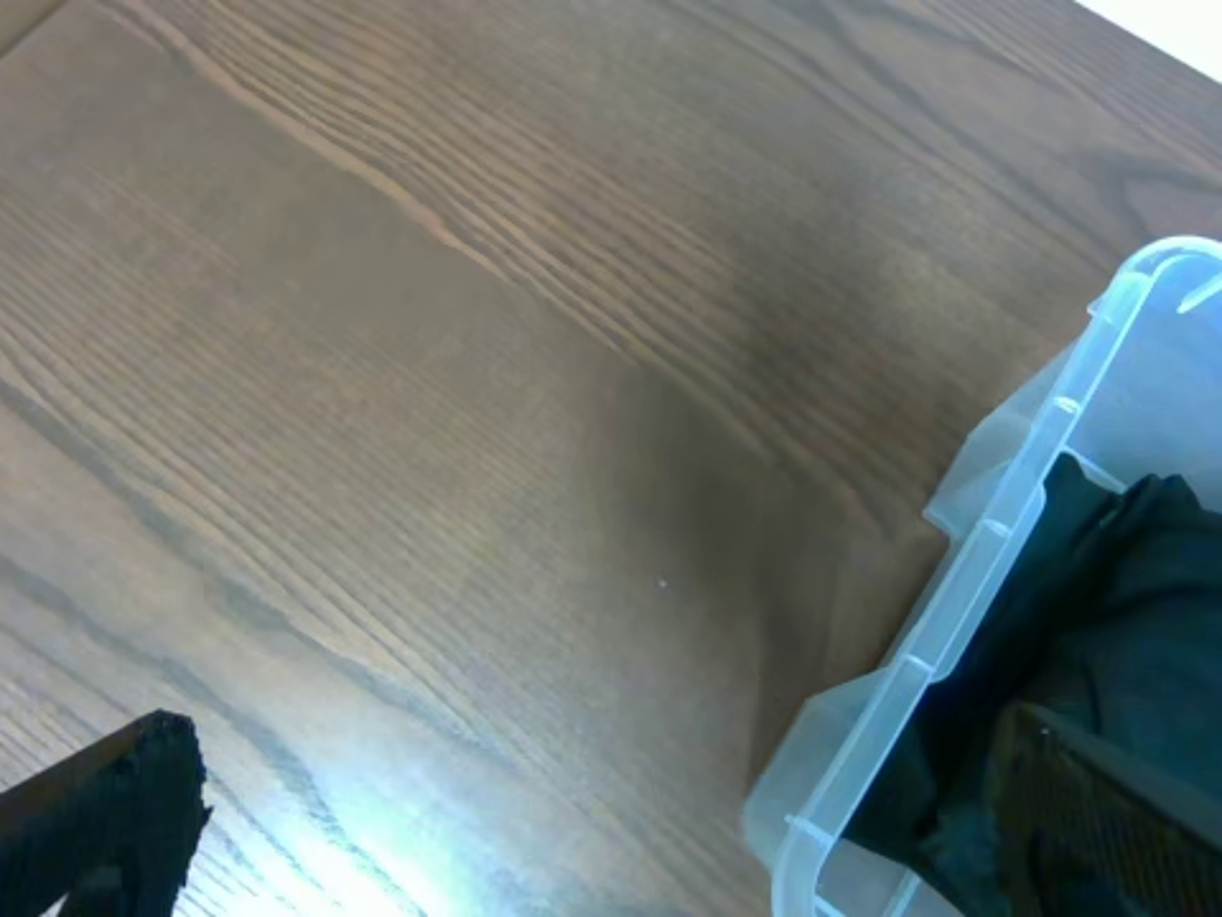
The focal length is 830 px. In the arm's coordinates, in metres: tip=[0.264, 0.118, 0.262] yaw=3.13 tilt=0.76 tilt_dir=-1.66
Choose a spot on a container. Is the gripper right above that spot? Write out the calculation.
Container: at (1213, 385)
Where the gripper would land: (525, 727)
Offset right in the image ≈ 0.262 m
Offset up in the image ≈ 0.128 m
Image right, in the arm's axes = (cos(yaw), sin(yaw)) = (cos(3.13), sin(3.13)) = (-1.000, 0.012)
Image up, in the arm's axes = (-sin(yaw), cos(yaw)) = (-0.012, -1.000)
Move = offset right × image right + offset up × image up = 0.262 × (-1.000, 0.012) + 0.128 × (-0.012, -1.000) = (-0.264, -0.125) m
Goal = tip + move = (0.264, 0.118) + (-0.264, -0.125) = (0.000, -0.007) m
Distance to move = √((-0.264)² + (-0.125)²) = 0.292 m
Lined up (within 0.02 m)? 0.292 ≥ 0.02, so no
